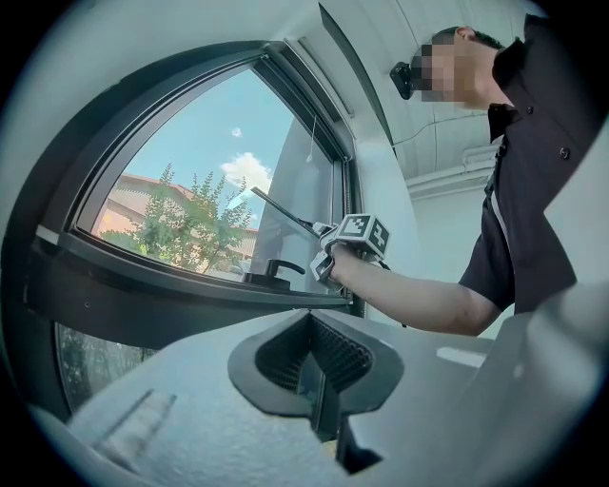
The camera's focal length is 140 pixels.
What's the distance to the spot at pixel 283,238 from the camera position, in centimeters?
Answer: about 46.1 centimeters
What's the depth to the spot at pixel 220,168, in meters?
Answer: about 0.302 meters
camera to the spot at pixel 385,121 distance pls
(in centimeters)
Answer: about 110.5 centimeters
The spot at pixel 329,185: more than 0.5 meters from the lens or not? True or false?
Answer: true
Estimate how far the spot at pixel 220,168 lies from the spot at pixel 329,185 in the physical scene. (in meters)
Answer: about 0.566 meters
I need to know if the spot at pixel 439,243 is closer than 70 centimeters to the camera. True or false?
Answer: false
